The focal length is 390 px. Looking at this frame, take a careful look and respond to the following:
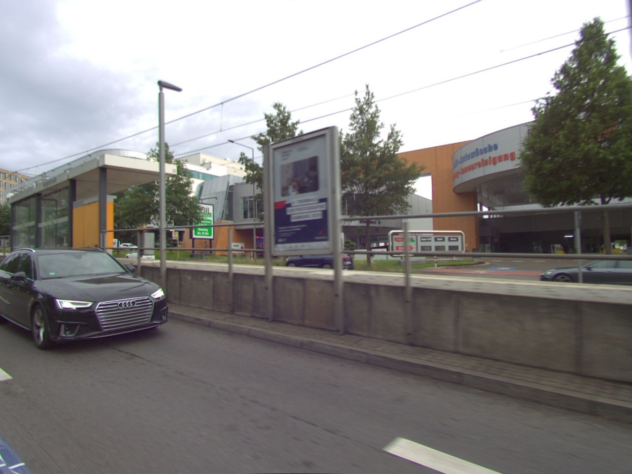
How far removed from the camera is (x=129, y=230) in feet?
32.5

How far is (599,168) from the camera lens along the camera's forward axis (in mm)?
20308

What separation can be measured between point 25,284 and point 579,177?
28.4 meters

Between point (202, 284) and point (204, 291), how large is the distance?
0.14 meters

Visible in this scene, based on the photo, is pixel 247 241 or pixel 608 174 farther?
pixel 247 241

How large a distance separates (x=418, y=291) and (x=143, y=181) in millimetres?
11324

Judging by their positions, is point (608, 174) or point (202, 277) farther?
point (608, 174)

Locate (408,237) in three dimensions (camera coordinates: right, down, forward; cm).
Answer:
(117, 0, 509)

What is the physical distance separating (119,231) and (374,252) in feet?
25.3

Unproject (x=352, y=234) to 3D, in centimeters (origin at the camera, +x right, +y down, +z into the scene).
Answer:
(654, -35, 7278)

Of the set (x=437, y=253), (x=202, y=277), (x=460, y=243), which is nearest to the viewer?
(x=437, y=253)

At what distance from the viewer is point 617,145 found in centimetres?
2300

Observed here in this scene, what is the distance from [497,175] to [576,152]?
30.7 metres

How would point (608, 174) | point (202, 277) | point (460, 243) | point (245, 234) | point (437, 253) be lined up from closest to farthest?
point (437, 253), point (202, 277), point (608, 174), point (460, 243), point (245, 234)

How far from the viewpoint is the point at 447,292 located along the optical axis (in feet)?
15.9

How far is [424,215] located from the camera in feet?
16.5

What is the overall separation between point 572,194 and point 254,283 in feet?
71.1

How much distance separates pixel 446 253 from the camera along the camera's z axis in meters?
4.74

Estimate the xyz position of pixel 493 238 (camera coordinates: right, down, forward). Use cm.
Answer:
(2946, 23, 6722)

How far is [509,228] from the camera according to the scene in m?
71.8

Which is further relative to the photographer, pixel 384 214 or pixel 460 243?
pixel 460 243

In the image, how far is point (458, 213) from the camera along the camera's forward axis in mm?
4693

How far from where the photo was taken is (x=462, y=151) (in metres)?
53.3
